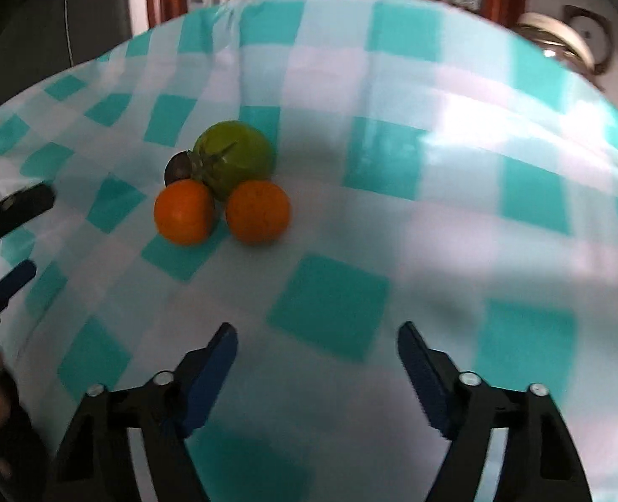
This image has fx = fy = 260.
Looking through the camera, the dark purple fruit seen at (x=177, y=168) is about 18.7cm away.
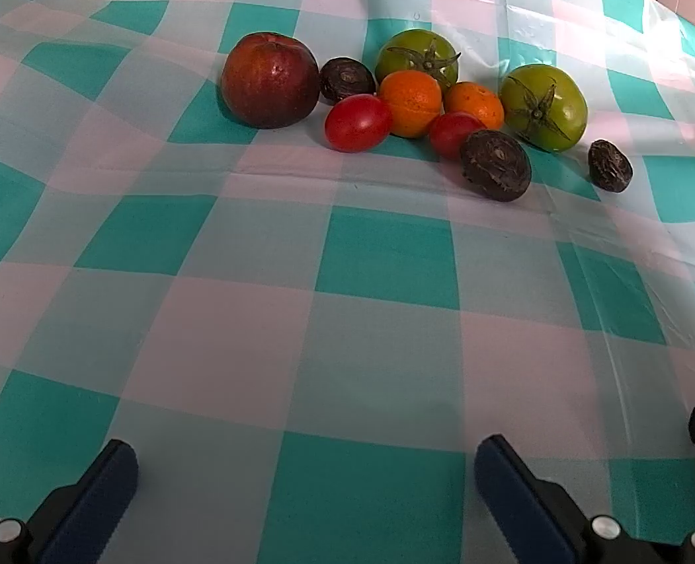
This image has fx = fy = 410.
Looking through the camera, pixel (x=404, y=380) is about 13.0cm away.
